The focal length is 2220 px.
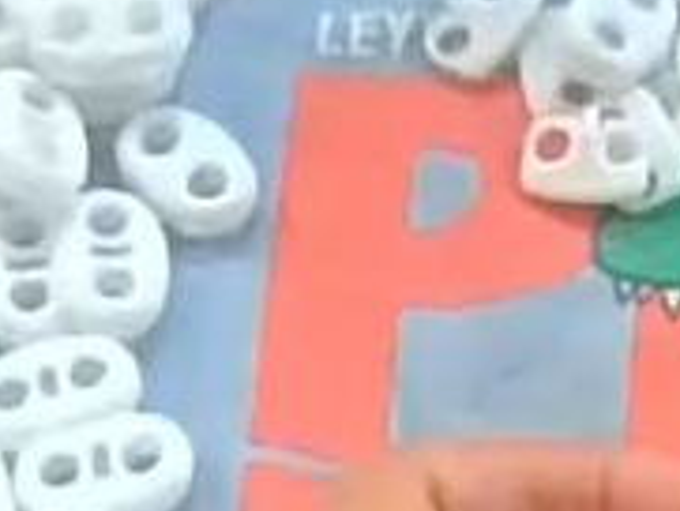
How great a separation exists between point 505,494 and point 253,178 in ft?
0.336

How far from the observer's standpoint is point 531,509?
218 millimetres

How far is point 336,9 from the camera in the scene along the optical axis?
0.328m

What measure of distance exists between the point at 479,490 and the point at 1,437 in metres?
0.088

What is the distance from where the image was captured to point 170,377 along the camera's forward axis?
0.295 metres

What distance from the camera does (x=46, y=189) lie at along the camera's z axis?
302 millimetres

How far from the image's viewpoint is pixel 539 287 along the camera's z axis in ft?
0.993

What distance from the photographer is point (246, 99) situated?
12.55 inches

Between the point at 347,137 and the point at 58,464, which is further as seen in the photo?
the point at 347,137

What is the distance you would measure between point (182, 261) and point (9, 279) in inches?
0.91

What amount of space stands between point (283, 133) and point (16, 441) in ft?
0.199

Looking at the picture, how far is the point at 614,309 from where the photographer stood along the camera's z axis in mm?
299

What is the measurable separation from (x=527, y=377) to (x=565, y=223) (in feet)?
0.083

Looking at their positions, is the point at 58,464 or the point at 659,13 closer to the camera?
the point at 58,464

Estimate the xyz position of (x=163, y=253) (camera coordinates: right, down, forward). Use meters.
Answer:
(-0.024, 0.000, 0.304)

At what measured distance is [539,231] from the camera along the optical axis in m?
0.307

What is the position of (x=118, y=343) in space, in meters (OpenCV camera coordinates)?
(-0.029, 0.012, 0.296)

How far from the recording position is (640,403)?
290mm

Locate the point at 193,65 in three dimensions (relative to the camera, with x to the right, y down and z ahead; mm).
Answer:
(-21, -27, 322)

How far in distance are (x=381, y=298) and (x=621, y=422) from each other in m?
0.038
